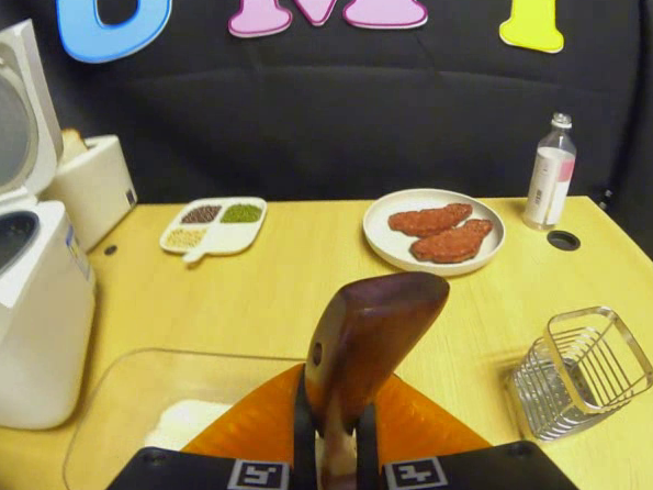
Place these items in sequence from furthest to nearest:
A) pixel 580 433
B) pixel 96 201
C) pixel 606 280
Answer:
pixel 96 201
pixel 606 280
pixel 580 433

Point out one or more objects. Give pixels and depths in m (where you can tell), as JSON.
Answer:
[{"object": "wire holder", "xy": [580, 372]}, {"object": "bottle", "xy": [551, 173], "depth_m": 0.425}, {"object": "plate", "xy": [382, 233], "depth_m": 0.490}, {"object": "spoon", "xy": [362, 346], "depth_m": 0.079}, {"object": "divided dish", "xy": [213, 225], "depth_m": 0.521}]

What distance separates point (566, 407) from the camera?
174mm

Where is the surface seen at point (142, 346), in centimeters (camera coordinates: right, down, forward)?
(-20.1, 13.1, 33.1)

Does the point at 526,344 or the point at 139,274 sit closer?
the point at 526,344

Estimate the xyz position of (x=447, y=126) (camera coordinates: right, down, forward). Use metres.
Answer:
(0.237, -0.258, 0.617)

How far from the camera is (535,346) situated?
226 mm

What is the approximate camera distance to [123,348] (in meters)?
0.326

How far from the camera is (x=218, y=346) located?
0.335 meters

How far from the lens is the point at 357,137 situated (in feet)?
2.053

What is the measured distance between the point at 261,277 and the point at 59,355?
0.872 ft

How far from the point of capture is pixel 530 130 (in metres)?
0.622

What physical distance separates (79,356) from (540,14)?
0.966 meters

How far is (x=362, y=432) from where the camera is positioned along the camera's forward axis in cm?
8.7

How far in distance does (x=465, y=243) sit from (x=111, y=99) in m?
0.695

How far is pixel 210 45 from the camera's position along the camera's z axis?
19.46 inches

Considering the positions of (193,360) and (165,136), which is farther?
(165,136)

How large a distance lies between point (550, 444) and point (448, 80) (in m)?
0.651
